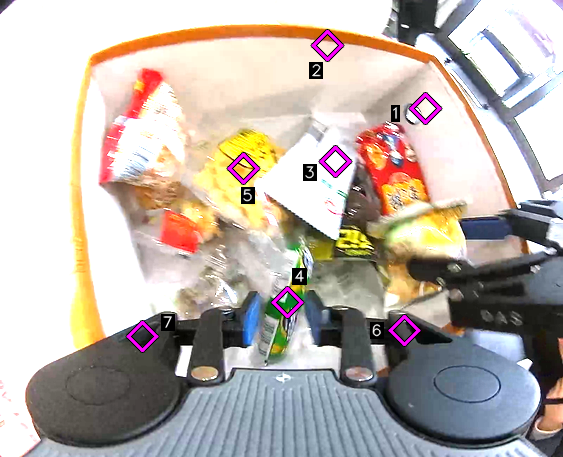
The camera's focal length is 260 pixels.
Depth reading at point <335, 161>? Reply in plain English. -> Its depth is about 0.212 m.
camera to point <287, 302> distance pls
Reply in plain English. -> The depth is 0.153 m.
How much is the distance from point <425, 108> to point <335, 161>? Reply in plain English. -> The distance is about 0.129 m.
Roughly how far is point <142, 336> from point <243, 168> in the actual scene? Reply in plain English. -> Best guess: 0.119 m.
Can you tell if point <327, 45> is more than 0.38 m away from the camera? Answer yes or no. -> No.
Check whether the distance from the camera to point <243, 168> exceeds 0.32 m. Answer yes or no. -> No.
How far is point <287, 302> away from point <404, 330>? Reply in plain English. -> Approximately 0.085 m.
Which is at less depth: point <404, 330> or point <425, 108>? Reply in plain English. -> Point <404, 330>.
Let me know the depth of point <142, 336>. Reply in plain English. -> Maybe 0.078 m.
